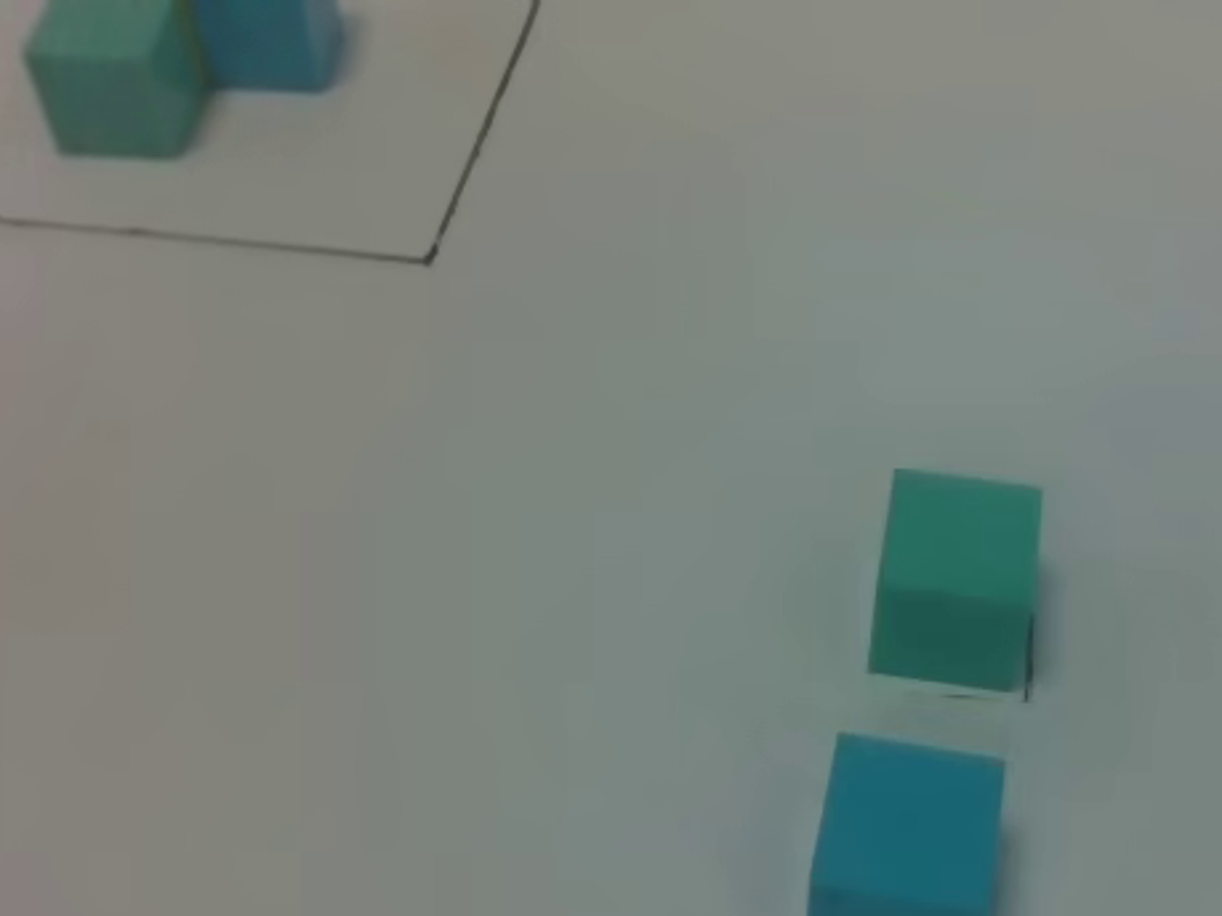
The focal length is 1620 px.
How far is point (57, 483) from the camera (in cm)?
47.4
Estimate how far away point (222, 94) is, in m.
0.59
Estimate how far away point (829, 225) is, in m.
0.57
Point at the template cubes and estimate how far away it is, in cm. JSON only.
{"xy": [129, 75], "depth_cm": 55.0}
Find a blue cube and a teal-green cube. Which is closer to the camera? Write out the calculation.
Blue cube: at (909, 856), depth: about 36.4 cm
Teal-green cube: at (959, 573), depth: about 41.4 cm
Depths: 36.4 < 41.4
Closer: blue cube
